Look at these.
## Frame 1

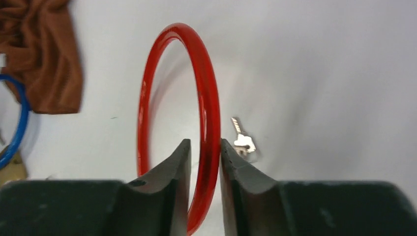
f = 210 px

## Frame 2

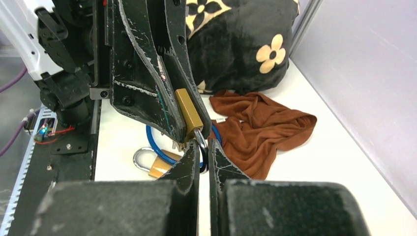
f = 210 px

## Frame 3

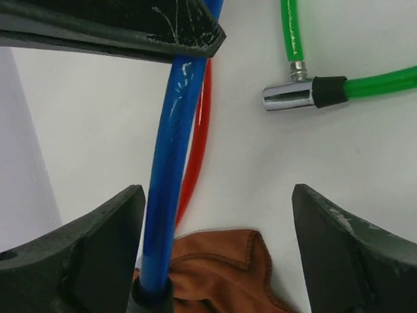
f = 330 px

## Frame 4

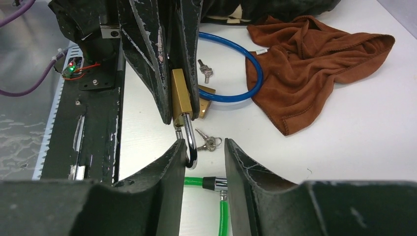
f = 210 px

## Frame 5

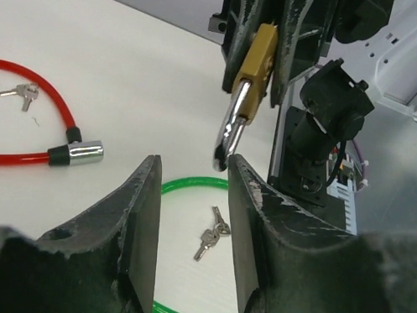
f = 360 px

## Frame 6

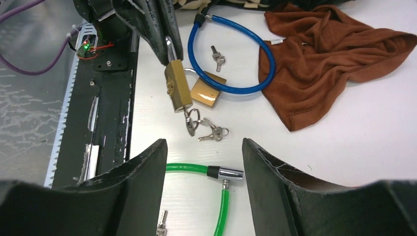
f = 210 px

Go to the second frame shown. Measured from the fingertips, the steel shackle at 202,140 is 16 mm away.
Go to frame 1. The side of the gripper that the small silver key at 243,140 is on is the right.
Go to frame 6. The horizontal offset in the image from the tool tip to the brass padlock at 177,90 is 18 mm to the left.
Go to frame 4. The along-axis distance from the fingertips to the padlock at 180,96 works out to 17 mm.
